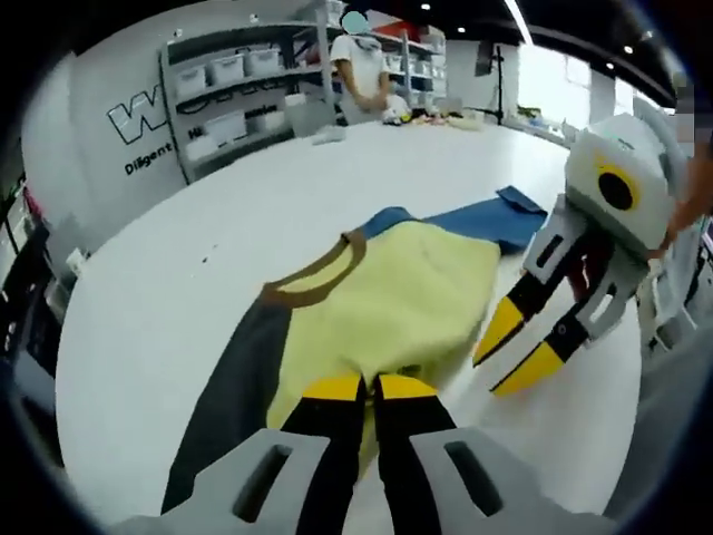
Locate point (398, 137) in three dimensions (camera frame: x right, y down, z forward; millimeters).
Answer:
(141, -486, 789)

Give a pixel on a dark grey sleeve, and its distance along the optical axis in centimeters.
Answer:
[240, 379], 16.9 centimeters

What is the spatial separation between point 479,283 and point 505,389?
112 millimetres

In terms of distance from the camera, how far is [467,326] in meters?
0.16

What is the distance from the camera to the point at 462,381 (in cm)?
16.2

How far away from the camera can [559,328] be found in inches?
4.05

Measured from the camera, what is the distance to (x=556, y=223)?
11.7 cm

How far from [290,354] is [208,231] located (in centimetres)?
32.6

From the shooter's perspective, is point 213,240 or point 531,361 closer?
point 531,361

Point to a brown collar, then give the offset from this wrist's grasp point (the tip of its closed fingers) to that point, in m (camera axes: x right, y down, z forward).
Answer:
(318, 279), offset (-0.043, -0.037, 0.127)

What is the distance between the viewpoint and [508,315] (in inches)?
5.02

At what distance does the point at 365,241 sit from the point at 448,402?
198 millimetres

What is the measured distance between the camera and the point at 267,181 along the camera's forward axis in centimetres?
52.9

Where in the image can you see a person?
(361, 67)

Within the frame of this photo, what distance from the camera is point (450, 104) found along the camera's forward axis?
2.34 meters

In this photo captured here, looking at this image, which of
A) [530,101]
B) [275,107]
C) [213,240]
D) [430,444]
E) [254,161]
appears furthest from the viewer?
[530,101]

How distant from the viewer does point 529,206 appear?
1.152ft

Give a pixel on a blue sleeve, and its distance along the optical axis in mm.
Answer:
(490, 216), 337 mm

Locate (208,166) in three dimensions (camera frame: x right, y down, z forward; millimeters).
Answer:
(-1443, -953, 1761)

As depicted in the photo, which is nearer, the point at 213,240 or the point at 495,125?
the point at 213,240

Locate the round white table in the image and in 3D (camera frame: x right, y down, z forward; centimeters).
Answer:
[168,301], at (-26.7, 4.8, 24.6)

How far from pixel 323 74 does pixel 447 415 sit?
102.82 inches
